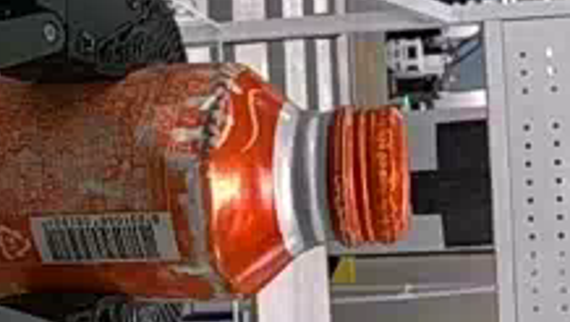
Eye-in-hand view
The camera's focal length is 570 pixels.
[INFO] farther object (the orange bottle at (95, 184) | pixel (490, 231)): Pixel (490, 231)
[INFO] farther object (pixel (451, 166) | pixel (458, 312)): Pixel (458, 312)
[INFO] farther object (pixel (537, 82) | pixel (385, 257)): Pixel (385, 257)
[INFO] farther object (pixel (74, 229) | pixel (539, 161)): Pixel (539, 161)
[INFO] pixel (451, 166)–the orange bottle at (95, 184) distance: 1318 mm
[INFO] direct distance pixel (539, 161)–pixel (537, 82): 69 mm
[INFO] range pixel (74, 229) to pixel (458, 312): 2078 mm
